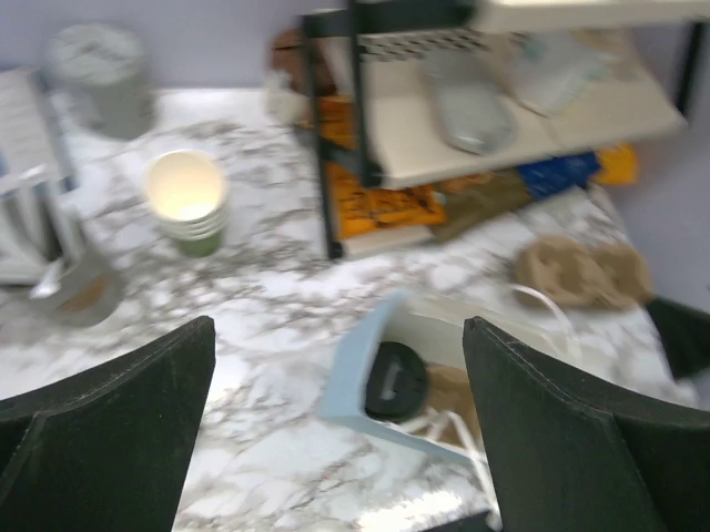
[request] Can you tell me which is farther away, the surface at 38,340 or the surface at 546,390?
[reply] The surface at 38,340
[request] Figure out whether the surface at 302,257 or the surface at 587,22 is nearer the camera.
[reply] The surface at 587,22
[request] camera to the surface at 66,441 distance pls
(Unit: inches)
[reply] About 2.9 inches
[request] Straight-line distance, the surface at 38,340 to the surface at 302,257 (inches)?
[reply] About 13.8 inches
